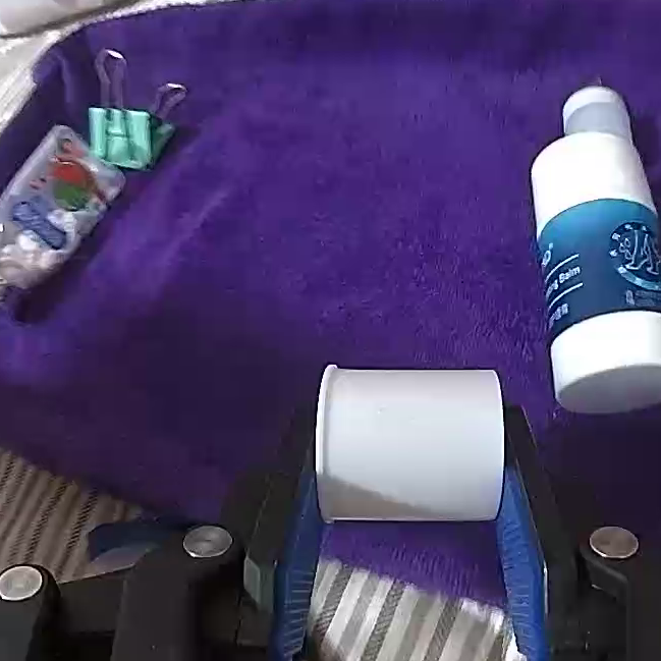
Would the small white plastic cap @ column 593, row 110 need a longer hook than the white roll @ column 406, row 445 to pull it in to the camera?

Yes.

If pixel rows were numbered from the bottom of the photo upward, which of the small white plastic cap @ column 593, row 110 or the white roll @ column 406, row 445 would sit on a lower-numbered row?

The white roll.

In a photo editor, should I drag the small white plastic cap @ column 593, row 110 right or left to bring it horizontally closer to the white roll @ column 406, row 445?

Left.

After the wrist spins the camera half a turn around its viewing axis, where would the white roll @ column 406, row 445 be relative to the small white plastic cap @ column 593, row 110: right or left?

Right.

